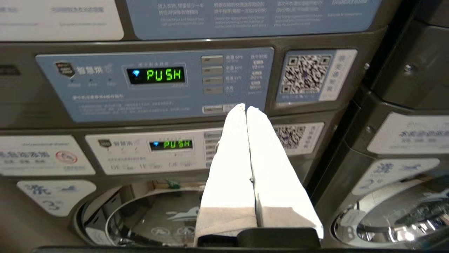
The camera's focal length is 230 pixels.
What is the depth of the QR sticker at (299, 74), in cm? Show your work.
Physical size ≈ 6.2 cm
Opposite edges: (284, 74), (326, 74)
Apparent size = 326 − 284 = 42 px
Distance = focal length × physical size ÷ apparent size = 230 × 6.2 ÷ 42 = 34.0 cm
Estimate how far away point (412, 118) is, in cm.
40.8
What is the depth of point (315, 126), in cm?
40.8
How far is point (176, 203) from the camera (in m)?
0.577
